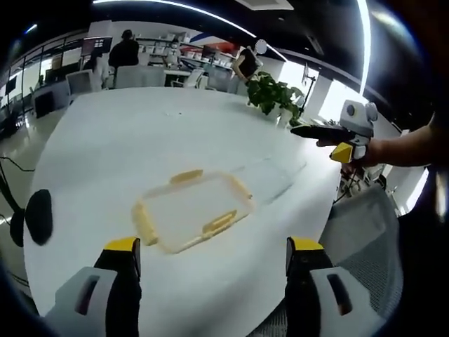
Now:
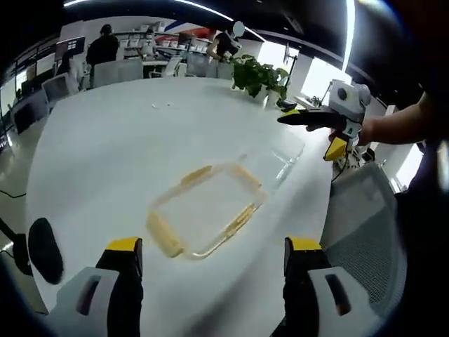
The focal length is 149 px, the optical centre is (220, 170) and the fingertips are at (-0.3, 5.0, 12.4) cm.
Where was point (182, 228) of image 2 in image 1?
[162, 222]
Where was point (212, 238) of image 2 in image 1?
[189, 237]
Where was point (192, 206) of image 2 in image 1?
[177, 204]
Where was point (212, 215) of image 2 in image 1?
[193, 215]
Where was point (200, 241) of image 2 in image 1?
[176, 237]
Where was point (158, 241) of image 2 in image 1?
[138, 229]
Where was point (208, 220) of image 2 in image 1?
[189, 219]
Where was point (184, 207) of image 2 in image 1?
[169, 204]
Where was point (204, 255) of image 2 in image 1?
[177, 251]
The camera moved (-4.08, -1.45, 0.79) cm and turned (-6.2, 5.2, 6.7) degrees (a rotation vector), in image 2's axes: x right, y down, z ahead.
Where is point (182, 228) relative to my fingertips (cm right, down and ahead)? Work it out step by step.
In image 1: (162, 222)
Lens distortion: too large to triangulate
Depth by eye ≈ 18.4 cm
Right of the camera ≈ -5.2 cm
Down from the camera ≈ 7.8 cm
Offset = (right, down, depth) - fingertips = (-5.2, 7.8, 18.4) - (-0.3, 5.0, 12.4) = (-4.9, 2.8, 6.0) cm
Would the fingertips close on that exact spot? no
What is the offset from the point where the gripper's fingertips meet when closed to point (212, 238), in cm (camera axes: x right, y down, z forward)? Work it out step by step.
In image 1: (189, 237)
Lens distortion: too large to triangulate
Depth by eye ≈ 18.5 cm
Right of the camera ≈ -1.1 cm
Down from the camera ≈ 9.1 cm
Offset = (right, down, depth) - fingertips = (-1.1, 9.1, 18.5) - (-0.3, 5.0, 12.4) = (-0.8, 4.1, 6.1) cm
Would the fingertips close on that exact spot? no
